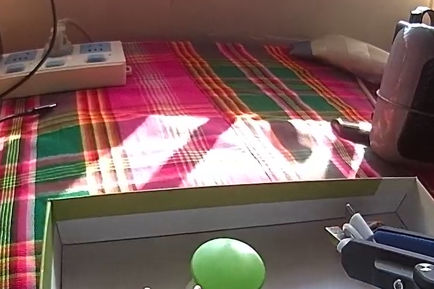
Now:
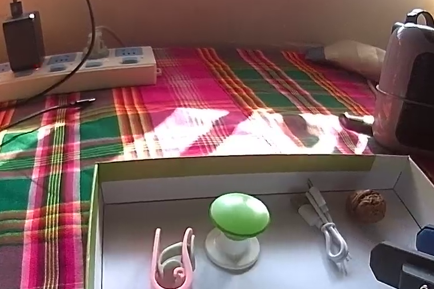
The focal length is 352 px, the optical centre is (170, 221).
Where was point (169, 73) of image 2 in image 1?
[140, 71]
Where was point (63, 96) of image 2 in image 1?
[21, 101]
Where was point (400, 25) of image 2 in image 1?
[405, 25]
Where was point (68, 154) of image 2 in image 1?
[22, 176]
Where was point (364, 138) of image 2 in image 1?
[360, 148]
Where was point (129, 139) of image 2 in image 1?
[93, 156]
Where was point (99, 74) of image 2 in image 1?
[61, 75]
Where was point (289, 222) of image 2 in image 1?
[284, 262]
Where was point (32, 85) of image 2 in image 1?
out of view
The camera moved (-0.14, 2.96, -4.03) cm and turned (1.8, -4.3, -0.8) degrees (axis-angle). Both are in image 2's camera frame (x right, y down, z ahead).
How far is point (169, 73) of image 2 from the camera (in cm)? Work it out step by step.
Match in image 1: (140, 71)
Lens distortion: too large to triangulate
Depth ~ 40.8 cm
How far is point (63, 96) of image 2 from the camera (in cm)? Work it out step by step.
Match in image 1: (21, 101)
Lens distortion: too large to triangulate
Depth ~ 36.0 cm
